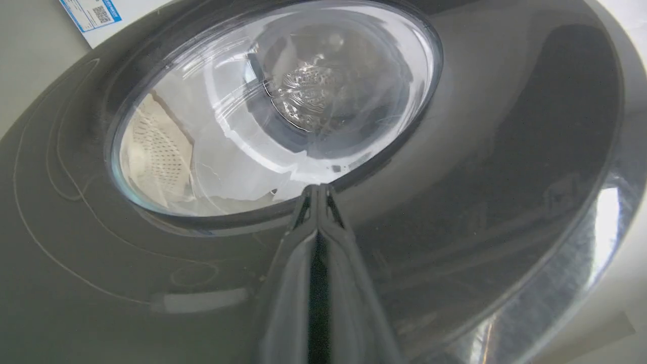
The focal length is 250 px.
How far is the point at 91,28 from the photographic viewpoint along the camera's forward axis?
18.87 inches

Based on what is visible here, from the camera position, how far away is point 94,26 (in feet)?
1.568
